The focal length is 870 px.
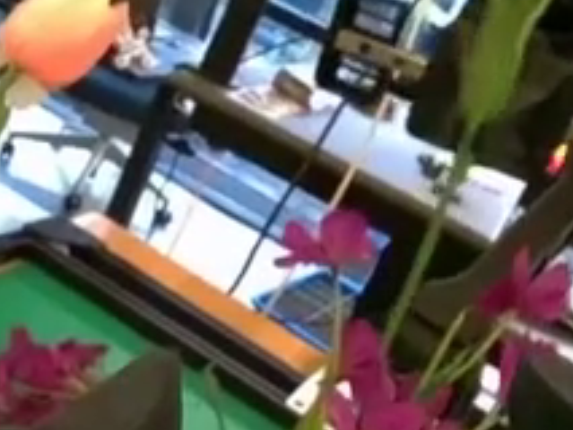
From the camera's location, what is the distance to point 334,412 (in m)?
0.250

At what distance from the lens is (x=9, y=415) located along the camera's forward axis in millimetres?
565

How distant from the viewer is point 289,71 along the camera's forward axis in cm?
128.7

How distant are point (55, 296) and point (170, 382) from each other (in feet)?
2.318

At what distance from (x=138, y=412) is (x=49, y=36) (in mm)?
253

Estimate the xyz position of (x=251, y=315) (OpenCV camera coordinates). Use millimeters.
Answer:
(-37, 103, 888)

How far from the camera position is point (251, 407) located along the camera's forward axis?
744 millimetres

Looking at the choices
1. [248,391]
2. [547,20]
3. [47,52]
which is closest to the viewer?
[47,52]

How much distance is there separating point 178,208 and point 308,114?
2080 mm

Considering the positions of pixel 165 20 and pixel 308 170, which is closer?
pixel 308 170

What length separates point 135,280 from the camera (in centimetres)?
84.2

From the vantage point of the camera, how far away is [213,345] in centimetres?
79.3

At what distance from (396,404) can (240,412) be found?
503 mm

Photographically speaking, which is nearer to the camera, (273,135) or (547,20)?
(547,20)

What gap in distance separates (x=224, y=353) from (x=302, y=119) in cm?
47.2

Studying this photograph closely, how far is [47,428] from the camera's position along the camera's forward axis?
8.2 cm

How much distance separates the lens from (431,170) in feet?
3.930

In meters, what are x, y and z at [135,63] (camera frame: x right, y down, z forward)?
(-0.372, -0.371, 2.137)

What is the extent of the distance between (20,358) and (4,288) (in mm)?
179

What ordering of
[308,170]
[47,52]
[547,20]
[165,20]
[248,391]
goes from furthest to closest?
[165,20]
[308,170]
[248,391]
[547,20]
[47,52]

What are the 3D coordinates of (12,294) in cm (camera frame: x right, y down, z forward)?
(-24.0, 6.9, 74.9)

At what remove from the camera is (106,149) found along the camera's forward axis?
338.6 cm
